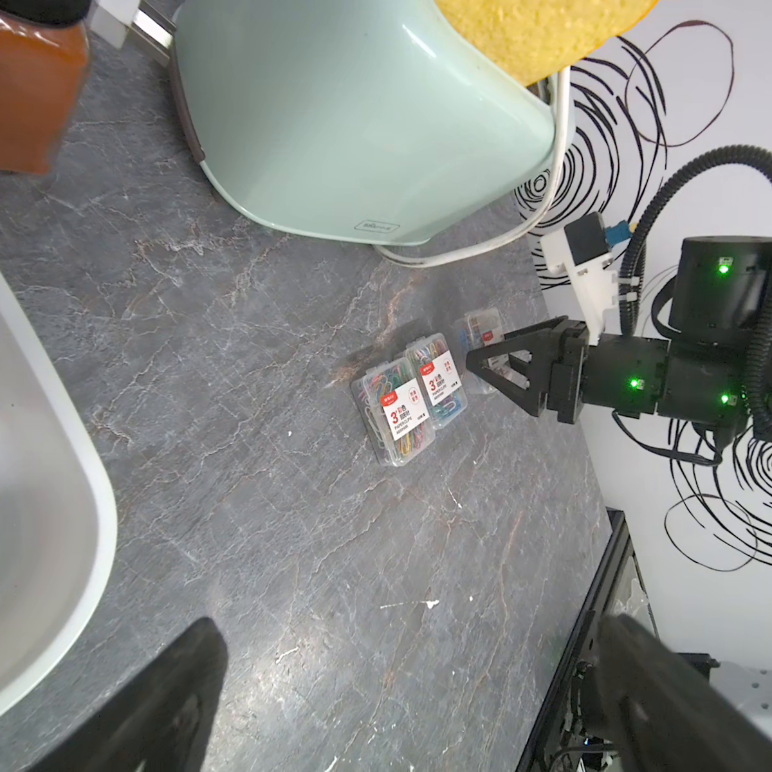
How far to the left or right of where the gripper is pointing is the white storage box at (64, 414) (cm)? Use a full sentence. The side offset from the fingertips to the white storage box at (64, 414) works out to 11.6 cm to the left.
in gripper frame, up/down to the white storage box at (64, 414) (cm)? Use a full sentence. In the gripper frame, the vertical correction needed to align with the white storage box at (64, 414) is 1.6 cm up.
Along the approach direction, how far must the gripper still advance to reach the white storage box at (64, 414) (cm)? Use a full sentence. The axial distance from the jaws to the white storage box at (64, 414) is 6.3 cm.
